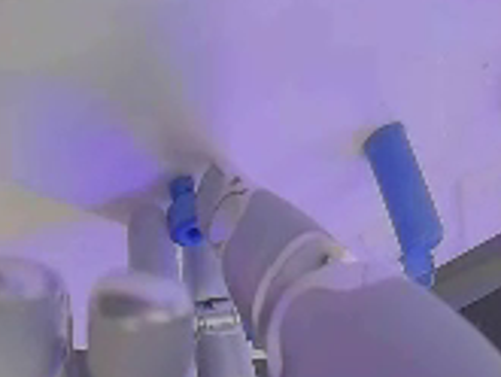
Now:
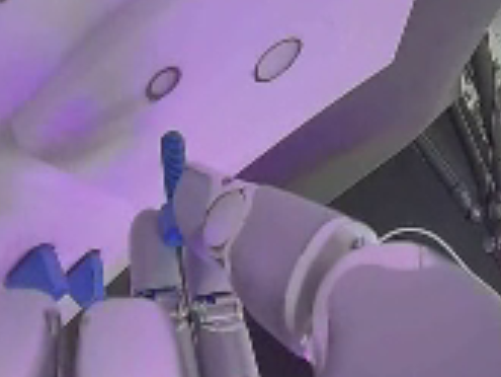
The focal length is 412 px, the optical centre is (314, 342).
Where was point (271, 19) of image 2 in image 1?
out of view
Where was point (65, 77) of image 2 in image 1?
[490, 165]
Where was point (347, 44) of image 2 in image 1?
out of view
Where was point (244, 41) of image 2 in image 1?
out of view
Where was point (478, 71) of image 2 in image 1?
out of view
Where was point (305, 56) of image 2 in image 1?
out of view
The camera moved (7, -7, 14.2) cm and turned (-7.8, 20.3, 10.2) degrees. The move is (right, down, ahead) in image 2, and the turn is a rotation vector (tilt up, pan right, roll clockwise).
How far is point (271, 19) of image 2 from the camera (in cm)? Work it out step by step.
In image 1: out of view, so can't triangulate
Depth by eye ≈ 12.8 cm
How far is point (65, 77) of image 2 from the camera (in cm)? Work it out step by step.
In image 1: (490, 165)
Lens distortion: too large to triangulate
Depth by eye ≈ 8.8 cm
